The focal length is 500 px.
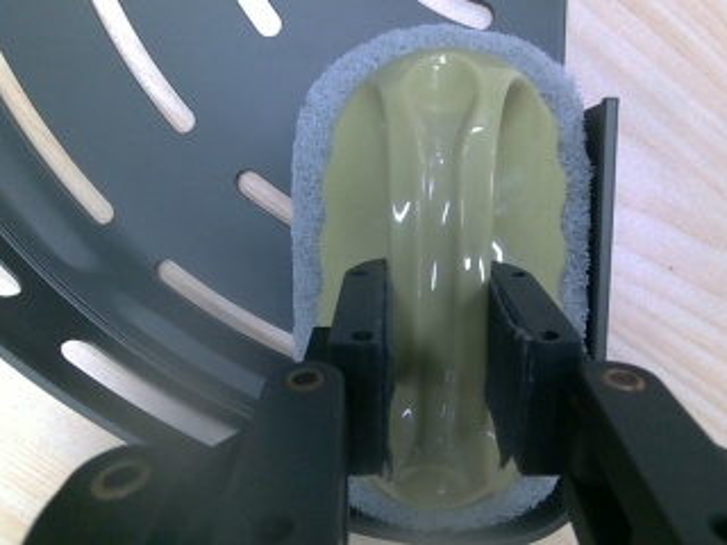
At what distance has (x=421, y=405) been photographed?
0.09 meters

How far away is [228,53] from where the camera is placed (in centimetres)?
15.7

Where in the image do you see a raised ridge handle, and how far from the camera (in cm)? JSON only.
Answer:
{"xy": [439, 228], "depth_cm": 9.2}

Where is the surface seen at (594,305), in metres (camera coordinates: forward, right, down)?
(0.129, 0.062, 0.009)

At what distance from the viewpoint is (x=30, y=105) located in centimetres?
16.3

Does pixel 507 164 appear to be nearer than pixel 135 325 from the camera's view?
Yes

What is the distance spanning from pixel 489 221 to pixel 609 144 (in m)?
0.05

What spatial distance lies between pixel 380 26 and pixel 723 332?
15.6 cm

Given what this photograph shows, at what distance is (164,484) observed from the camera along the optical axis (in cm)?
5.8

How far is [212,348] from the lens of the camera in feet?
0.57

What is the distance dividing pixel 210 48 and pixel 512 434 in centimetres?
14.4

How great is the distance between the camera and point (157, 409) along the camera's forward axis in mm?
178

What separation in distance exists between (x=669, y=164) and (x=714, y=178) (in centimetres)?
1.6

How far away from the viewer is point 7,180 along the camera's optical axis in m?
0.17

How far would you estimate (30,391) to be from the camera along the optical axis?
179 mm

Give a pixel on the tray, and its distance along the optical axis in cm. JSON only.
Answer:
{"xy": [137, 171], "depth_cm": 16.4}

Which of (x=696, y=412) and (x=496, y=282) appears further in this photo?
(x=696, y=412)

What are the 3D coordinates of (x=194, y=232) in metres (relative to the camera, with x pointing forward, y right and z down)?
(0.167, -0.056, -0.013)

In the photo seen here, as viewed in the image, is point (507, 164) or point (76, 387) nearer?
point (507, 164)
